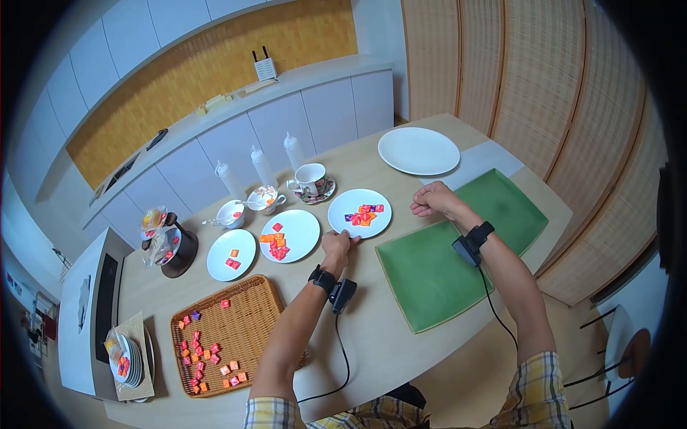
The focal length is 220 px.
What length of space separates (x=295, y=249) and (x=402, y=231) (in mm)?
284

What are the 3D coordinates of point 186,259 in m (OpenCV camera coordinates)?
(-0.516, 0.137, 0.609)

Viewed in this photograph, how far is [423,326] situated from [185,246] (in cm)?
76.1

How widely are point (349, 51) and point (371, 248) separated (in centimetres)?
241.6

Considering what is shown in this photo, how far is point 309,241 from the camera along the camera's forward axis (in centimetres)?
57.8

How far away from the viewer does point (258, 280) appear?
0.525 meters

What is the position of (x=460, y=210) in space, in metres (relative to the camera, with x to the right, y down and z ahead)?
(0.226, -0.015, 0.365)

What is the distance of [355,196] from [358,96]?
151.6 centimetres

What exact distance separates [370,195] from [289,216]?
0.248 meters

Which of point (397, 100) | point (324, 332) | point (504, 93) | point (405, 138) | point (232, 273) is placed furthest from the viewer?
point (397, 100)

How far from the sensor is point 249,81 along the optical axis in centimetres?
183.1

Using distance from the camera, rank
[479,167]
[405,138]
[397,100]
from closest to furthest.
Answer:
[479,167] → [405,138] → [397,100]

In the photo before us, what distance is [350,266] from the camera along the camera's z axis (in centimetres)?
53.4

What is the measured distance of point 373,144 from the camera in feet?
2.601

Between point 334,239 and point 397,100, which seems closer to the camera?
point 334,239

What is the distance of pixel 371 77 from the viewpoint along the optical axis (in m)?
1.679

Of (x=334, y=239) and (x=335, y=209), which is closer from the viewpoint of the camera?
(x=334, y=239)

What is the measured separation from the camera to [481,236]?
33.2cm

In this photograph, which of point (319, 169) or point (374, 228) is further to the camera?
point (319, 169)

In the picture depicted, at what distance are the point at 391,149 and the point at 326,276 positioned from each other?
54.4 cm

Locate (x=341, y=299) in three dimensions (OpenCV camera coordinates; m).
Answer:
(0.006, 0.156, 0.403)

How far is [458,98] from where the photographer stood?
4.509ft

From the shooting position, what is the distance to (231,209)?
67.9 centimetres
